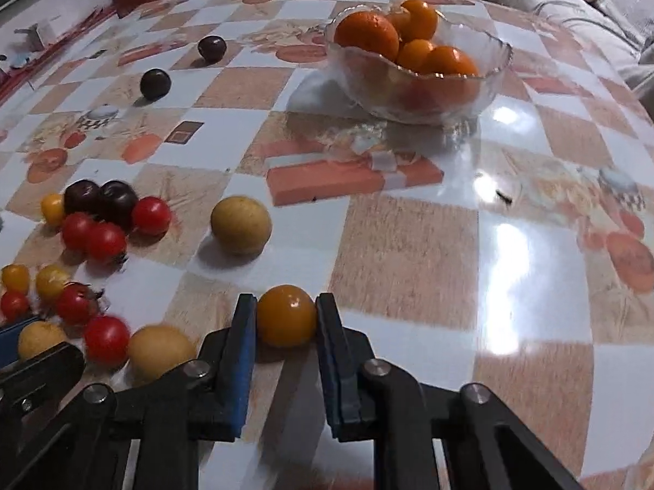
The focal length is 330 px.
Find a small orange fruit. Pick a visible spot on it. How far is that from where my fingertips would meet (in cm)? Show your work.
Where the fingertips would meet: pixel (286, 313), depth ~ 12.9 cm
Small orange fruit: pixel (287, 316), depth ~ 11.0 cm
Forward = object depth - fingertip depth = 11.0 - 12.9 = -1.9 cm
Right of the fingertips ~ 0.0 cm
Down from the fingertips ~ -0.5 cm
Total distance = sqrt(forward**2 + right**2 + down**2) = sqrt((-1.9)**2 + 0.0**2 + (-0.5)**2) = 2.0 cm
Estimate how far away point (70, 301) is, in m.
0.13
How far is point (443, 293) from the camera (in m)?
0.13
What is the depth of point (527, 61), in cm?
23.9
